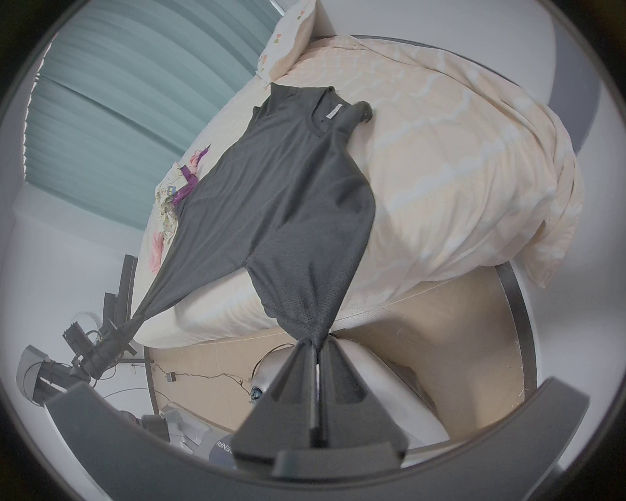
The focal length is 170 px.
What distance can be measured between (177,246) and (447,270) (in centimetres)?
62.6

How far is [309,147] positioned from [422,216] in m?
0.19

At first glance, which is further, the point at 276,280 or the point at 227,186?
the point at 227,186

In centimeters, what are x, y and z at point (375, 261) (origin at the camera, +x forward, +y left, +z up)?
(17.8, -7.0, -1.1)

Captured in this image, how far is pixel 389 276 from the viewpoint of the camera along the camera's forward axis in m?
0.20

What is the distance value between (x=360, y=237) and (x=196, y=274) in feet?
1.01

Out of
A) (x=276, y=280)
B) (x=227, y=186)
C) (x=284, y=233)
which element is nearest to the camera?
(x=276, y=280)

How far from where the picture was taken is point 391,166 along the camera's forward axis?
6.26 inches

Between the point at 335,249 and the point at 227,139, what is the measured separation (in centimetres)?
61.6

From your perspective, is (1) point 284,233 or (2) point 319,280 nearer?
(2) point 319,280

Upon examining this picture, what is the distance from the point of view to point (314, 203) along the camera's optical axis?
0.19 metres

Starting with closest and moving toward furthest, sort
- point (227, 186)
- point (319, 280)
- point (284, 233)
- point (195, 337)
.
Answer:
point (319, 280), point (284, 233), point (227, 186), point (195, 337)

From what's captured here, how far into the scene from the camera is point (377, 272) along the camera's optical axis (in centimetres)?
19.2

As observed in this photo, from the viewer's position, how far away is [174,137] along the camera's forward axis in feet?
3.90

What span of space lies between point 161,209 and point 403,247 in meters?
0.74

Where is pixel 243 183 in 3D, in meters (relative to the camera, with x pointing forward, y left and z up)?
(0.312, 0.138, 0.135)

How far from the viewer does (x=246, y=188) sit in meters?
0.30

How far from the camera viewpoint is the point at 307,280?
150 millimetres

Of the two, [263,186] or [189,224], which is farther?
[189,224]

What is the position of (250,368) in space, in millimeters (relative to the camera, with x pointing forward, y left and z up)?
(715, 307, -586)

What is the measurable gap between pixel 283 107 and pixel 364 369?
24.10 inches

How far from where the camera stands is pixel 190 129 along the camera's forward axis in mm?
1198

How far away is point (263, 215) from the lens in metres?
0.22
